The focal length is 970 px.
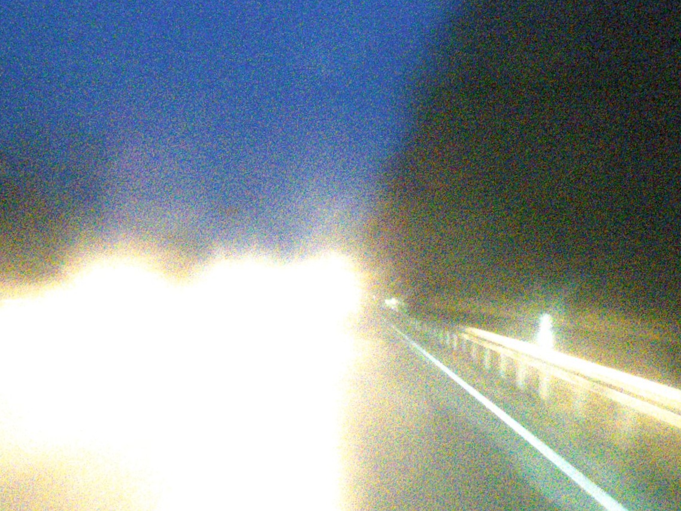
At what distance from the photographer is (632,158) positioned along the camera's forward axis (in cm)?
2455

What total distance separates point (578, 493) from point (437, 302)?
40555 mm

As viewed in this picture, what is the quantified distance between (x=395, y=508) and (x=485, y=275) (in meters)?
37.7

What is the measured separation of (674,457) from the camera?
28.7 ft

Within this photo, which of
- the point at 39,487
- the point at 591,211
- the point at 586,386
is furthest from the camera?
the point at 591,211

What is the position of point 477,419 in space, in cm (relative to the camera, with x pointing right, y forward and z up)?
(166, 1160, -189)

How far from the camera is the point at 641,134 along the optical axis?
24869 mm

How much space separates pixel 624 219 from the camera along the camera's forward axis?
23337mm

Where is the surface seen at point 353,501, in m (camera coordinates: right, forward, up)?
(0.10, 7.07, -1.72)

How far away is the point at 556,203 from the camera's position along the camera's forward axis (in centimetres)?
3352

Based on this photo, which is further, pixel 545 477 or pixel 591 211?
pixel 591 211

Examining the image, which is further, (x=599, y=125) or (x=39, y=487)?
(x=599, y=125)

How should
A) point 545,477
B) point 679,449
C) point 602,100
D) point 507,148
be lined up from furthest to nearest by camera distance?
point 507,148, point 602,100, point 679,449, point 545,477

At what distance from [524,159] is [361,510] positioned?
3196 centimetres

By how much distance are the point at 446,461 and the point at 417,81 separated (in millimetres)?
28575

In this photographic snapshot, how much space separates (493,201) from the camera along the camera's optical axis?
4781cm

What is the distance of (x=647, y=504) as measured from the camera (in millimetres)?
7036

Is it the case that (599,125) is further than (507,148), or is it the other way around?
(507,148)

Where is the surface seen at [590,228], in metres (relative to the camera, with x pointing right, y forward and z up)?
(7.19, 27.55, 0.74)

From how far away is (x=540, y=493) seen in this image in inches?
295

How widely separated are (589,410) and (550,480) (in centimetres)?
429

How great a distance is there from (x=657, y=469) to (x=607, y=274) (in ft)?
48.7

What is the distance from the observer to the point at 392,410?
12319 millimetres
